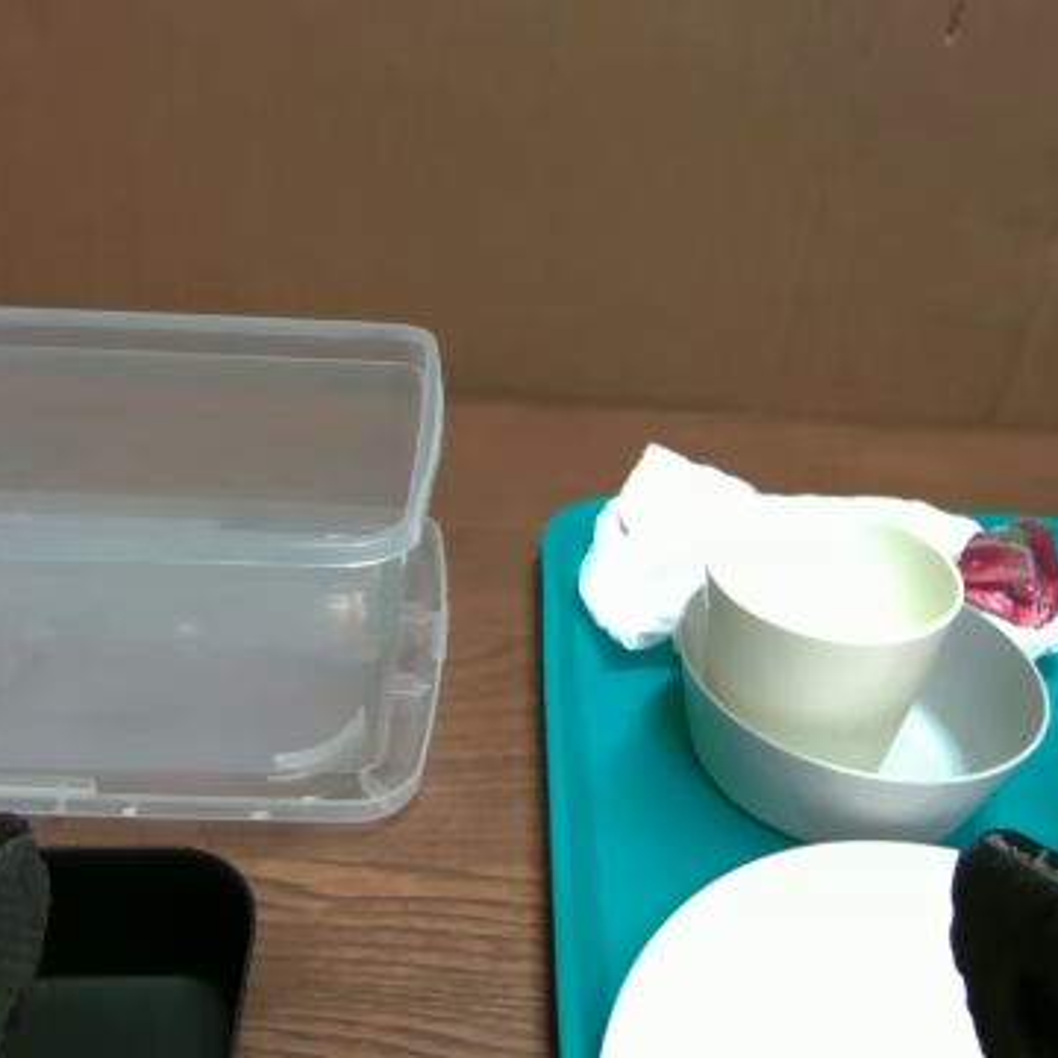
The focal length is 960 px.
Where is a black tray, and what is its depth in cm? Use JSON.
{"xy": [139, 983], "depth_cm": 25.0}
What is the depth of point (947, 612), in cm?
26.8
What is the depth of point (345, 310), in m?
0.597
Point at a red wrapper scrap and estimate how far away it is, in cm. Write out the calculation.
Position in the image: (1009, 562)
Endpoints: (999, 527), (1027, 626)
Apparent size = √((1027 − 999)² + (626 − 527)²) = 103 px
Real size ≈ 4.3 cm
Distance = focal length × real size / apparent size = 960 × 4.3 / 103 = 40.1 cm
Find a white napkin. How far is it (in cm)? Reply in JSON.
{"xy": [668, 512], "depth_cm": 44.2}
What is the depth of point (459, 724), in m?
0.356
